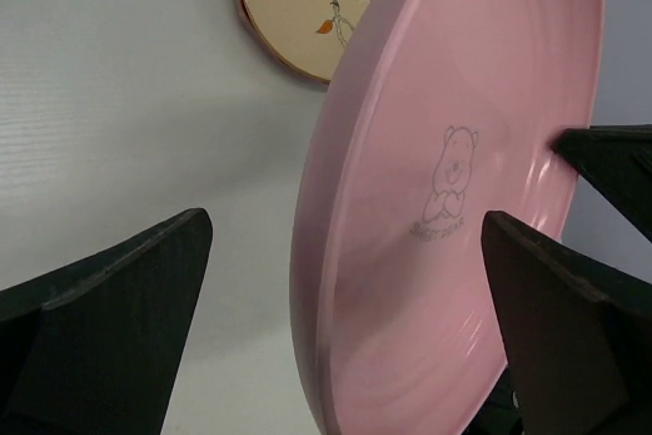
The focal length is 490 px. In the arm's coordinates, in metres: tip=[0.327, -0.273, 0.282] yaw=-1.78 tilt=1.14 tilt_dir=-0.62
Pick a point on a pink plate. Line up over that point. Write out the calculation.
Pink plate: pixel (471, 60)
Where the gripper would land: (346, 218)
Error right in the picture ≈ 0.042 m
Error up in the picture ≈ 0.055 m
Picture right, in the arm's axes = (cos(yaw), sin(yaw)) = (cos(-1.78), sin(-1.78)) = (-0.208, -0.978)
Picture up, in the arm's axes = (-sin(yaw), cos(yaw)) = (0.978, -0.208)
Move = error right × picture right + error up × picture up = 0.042 × (-0.208, -0.978) + 0.055 × (0.978, -0.208) = (0.045, -0.053) m
Target = tip + move = (0.327, -0.273) + (0.045, -0.053) = (0.372, -0.326) m
Distance to move = √(0.045² + (-0.053)²) = 0.070 m
Already lined up (within 0.02 m)? 0.070 ≥ 0.02, so no
